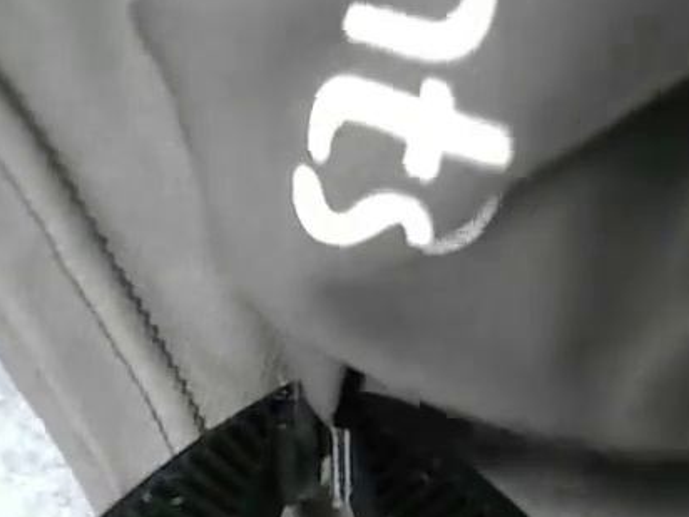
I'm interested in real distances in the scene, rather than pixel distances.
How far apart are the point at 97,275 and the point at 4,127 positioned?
28 millimetres

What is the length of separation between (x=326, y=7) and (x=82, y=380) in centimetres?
7.9

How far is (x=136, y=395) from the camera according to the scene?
0.143 m

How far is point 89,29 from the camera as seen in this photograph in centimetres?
11.6

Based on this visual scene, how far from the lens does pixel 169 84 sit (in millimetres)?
120

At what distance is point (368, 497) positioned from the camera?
4.83 inches

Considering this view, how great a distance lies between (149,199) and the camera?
0.129 m

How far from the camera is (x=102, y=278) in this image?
0.133 metres

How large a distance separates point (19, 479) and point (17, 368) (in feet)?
0.066

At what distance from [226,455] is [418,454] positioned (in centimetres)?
3.3

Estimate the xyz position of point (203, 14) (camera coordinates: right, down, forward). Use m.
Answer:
(-0.021, -0.036, 0.113)

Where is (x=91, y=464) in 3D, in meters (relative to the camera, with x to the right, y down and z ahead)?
(-0.049, 0.040, 0.147)

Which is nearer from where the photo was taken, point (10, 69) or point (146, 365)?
point (10, 69)

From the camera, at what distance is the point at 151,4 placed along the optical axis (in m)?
0.114

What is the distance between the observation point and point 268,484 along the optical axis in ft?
0.432

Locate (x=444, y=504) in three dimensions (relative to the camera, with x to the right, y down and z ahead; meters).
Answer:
(0.016, 0.038, 0.118)

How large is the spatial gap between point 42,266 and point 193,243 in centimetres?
2.5

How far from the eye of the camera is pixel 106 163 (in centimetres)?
12.6

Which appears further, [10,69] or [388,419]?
[388,419]

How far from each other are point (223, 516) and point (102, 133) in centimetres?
6.3
